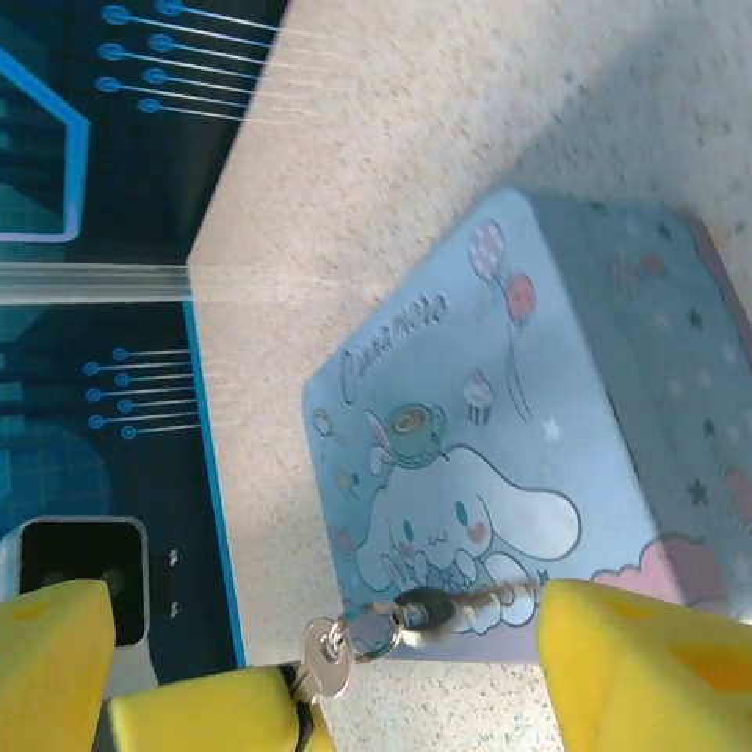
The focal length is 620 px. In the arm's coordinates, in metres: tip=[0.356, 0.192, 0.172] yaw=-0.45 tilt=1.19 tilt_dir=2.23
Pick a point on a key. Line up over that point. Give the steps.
Key: at (329, 657)
Where the gripper would land: right of the picture
Error right in the picture ≈ -0.027 m
Error up in the picture ≈ -0.022 m
Picture right, in the arm's axes = (cos(yaw), sin(yaw)) = (cos(-0.45), sin(-0.45)) = (0.900, -0.435)
Picture up, in the arm's axes = (-sin(yaw), cos(yaw)) = (0.435, 0.900)
Move = error right · picture right + error up · picture up = -0.027 · (0.900, -0.435) + (-0.022) · (0.435, 0.900) = (-0.034, -0.008) m
Goal = tip + move = (0.356, 0.192) + (-0.034, -0.008) = (0.322, 0.184) m
Distance to move = √((-0.034)² + (-0.008)²) = 0.035 m
Lined up already (within 0.02 m)? 0.035 ≥ 0.02, so no
